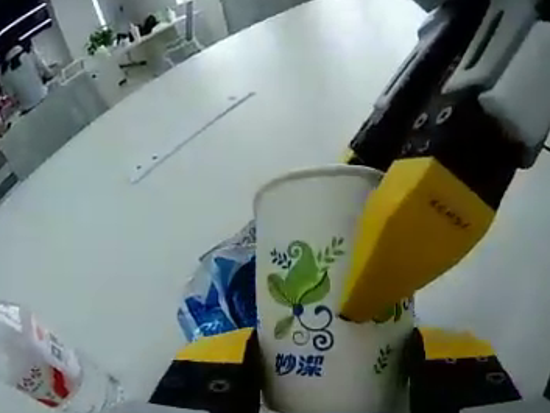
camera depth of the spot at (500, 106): 61 millimetres.
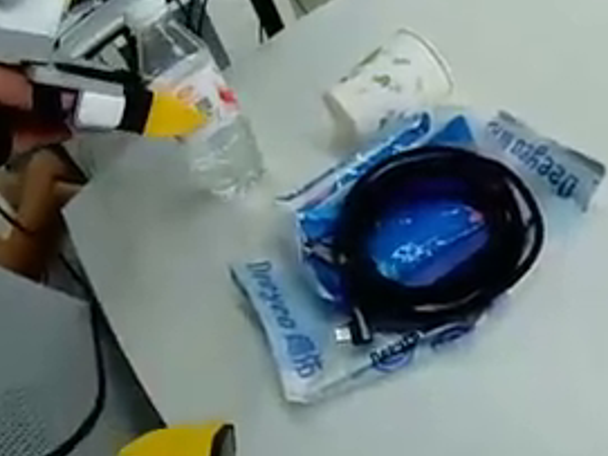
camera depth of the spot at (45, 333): 328 millimetres.
